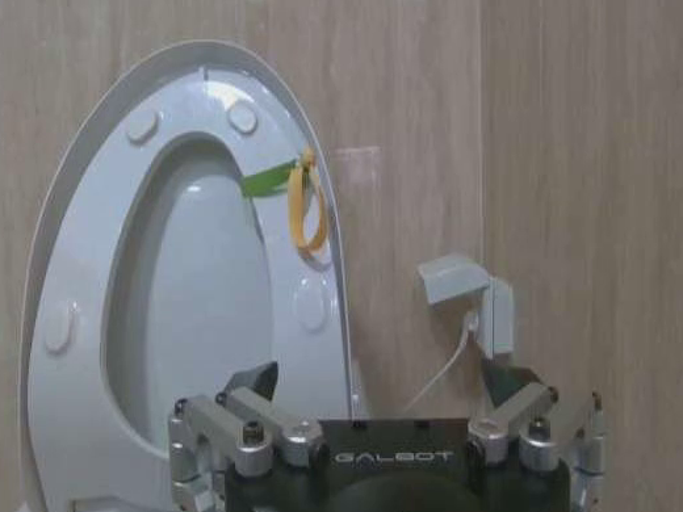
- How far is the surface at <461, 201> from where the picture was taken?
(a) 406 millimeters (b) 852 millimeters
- b
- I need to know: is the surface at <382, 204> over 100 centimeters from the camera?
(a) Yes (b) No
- b
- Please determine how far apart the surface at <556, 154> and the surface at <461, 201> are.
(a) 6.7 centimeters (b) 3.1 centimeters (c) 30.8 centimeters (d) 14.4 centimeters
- c
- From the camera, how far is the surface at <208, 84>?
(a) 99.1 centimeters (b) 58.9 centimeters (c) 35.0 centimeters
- b
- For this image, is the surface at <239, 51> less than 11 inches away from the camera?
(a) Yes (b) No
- b
